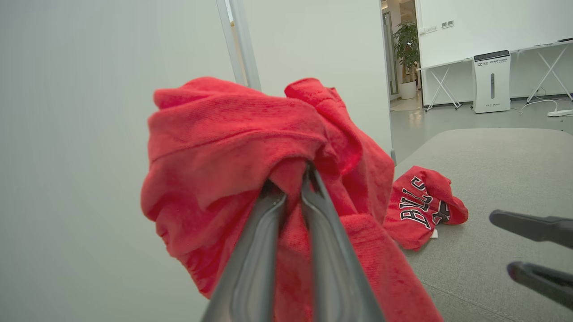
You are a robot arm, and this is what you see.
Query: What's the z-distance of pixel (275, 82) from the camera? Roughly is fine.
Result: Around 0.75 metres.
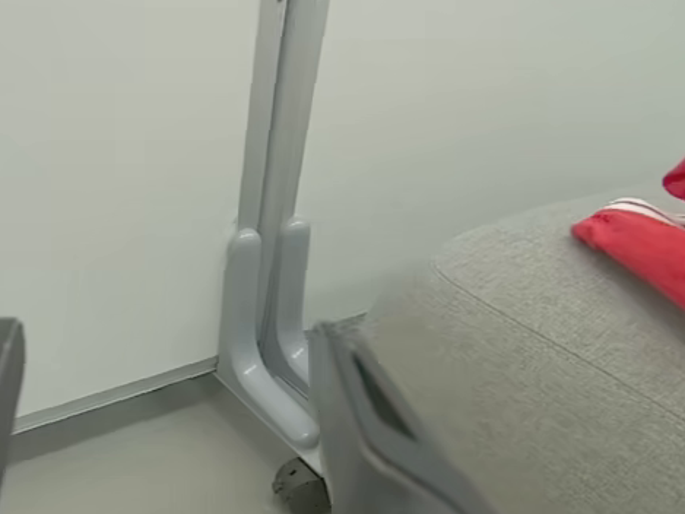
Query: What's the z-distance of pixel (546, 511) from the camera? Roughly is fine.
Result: Around 0.45 metres.
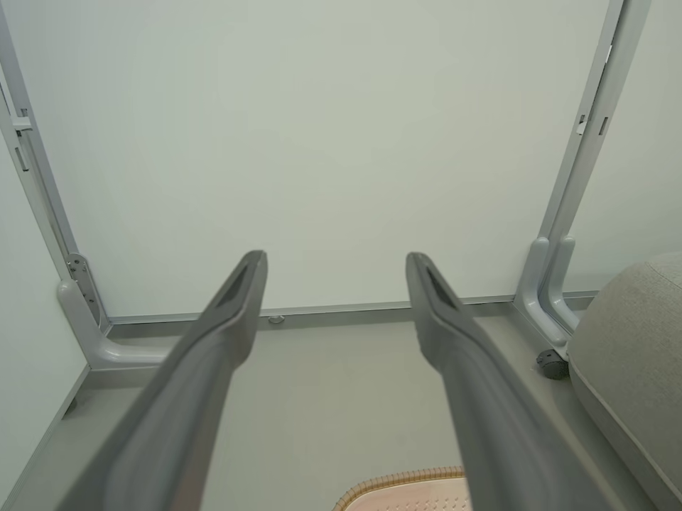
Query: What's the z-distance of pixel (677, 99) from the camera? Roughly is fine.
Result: Around 0.67 metres.
